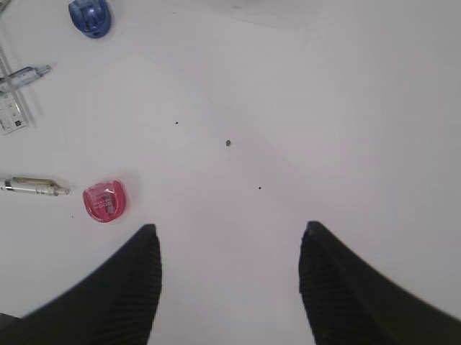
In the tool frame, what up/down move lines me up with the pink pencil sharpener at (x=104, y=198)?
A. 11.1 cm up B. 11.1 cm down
B
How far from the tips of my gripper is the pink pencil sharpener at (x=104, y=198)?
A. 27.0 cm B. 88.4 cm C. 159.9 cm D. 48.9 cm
A
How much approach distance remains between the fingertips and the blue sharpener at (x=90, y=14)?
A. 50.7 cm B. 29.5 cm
B
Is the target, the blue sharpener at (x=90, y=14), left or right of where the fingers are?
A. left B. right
A
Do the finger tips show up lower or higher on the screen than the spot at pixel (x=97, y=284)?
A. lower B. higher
B
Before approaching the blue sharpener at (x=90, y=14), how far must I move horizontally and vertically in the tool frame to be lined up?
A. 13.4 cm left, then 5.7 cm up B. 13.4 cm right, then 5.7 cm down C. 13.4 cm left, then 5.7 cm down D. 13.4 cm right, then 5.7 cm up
A
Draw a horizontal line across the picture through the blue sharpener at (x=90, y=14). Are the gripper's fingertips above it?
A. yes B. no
B
